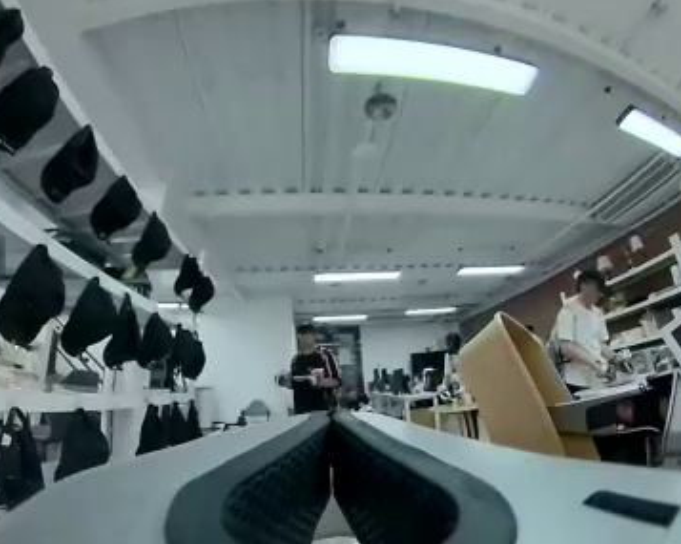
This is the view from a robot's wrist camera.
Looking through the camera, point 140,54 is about 1.3 m away.
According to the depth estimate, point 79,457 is 0.5 m from the camera.
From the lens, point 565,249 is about 4.4 m away.
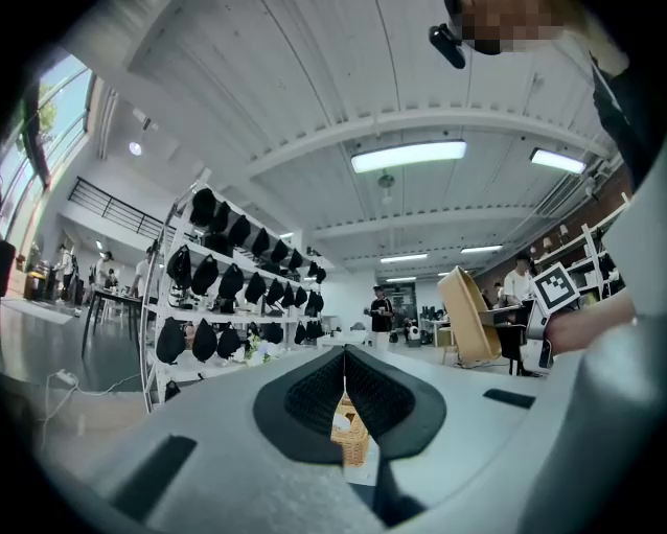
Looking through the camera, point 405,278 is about 5.0 m away.
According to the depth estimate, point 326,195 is 2.4 m from the camera.
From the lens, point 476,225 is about 2.8 m away.
